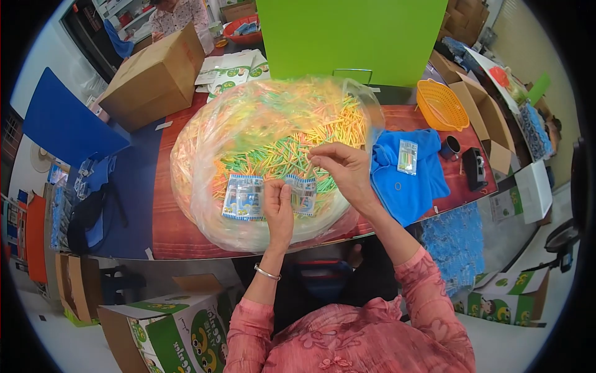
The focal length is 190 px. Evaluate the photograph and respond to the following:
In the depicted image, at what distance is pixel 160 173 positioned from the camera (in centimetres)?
56.1

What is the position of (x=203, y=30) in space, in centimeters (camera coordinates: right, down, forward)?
(-43.1, -75.4, 61.7)

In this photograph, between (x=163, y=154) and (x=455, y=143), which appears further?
(x=163, y=154)

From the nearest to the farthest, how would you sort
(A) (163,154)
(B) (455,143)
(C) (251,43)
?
(B) (455,143)
(A) (163,154)
(C) (251,43)

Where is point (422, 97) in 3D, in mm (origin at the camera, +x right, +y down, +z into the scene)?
(456, -316, 510)

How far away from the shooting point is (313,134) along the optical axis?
52.5 cm

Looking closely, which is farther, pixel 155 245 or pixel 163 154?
pixel 163 154

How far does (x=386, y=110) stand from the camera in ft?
1.929

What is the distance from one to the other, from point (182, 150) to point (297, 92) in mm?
385

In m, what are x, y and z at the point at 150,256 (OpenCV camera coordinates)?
(-0.468, 0.229, 0.472)

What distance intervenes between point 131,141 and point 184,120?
31.2 centimetres

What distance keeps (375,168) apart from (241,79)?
0.567 m

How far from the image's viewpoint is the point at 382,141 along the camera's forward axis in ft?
1.695

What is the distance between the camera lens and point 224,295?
0.609 metres

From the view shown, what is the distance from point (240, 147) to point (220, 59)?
0.490 metres

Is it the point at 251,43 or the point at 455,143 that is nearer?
the point at 455,143

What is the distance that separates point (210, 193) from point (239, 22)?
3.030 feet

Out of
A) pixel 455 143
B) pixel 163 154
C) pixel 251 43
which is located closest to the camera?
pixel 455 143

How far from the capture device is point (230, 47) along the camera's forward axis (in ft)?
2.436

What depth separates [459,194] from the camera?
0.469 meters

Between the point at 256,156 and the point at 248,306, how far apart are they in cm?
37.5

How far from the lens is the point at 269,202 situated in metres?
0.370

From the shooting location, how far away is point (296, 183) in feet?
1.230
